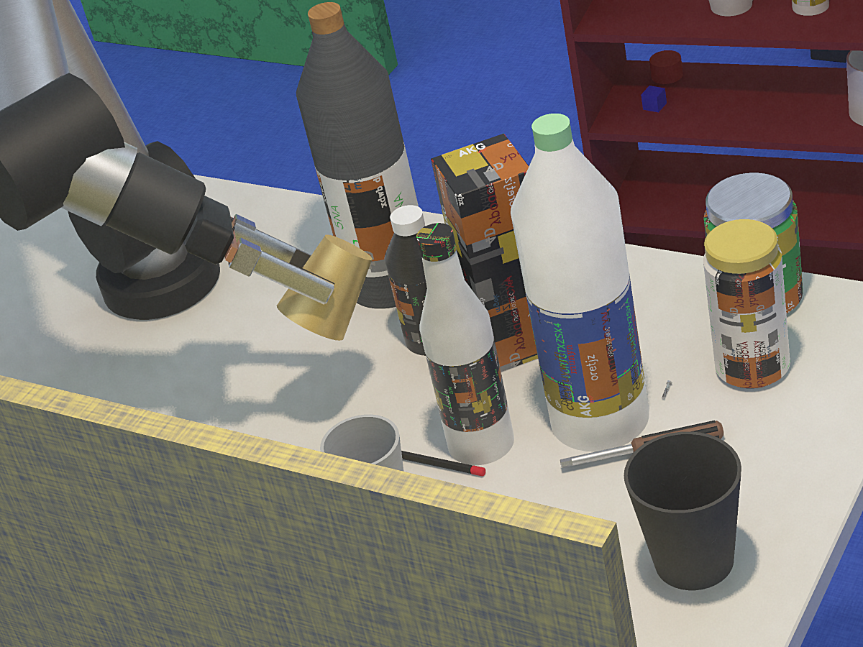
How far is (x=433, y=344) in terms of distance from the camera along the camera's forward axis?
4.995 ft

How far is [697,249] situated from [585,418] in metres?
1.615

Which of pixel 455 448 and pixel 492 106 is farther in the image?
pixel 492 106

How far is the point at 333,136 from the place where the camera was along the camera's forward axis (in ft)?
5.508

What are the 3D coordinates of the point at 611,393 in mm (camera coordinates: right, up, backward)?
(153, -60, -1547)

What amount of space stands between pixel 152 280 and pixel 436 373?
0.427 meters

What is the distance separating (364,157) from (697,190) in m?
1.364

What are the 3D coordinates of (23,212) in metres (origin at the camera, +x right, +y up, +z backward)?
(-0.337, 0.092, -1.504)

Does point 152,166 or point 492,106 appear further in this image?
point 492,106

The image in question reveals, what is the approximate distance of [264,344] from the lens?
5.875ft

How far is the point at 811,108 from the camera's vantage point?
2770 mm

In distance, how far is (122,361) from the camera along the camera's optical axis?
1.811 m

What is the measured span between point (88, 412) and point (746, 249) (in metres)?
0.621

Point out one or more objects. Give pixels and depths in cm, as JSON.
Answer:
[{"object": "pencil", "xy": [444, 464], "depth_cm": 159.9}, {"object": "jar", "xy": [746, 303], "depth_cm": 154.5}]

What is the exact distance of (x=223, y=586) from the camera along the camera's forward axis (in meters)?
1.202

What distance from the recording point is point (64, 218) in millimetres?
2038

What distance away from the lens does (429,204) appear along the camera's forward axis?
134.22 inches
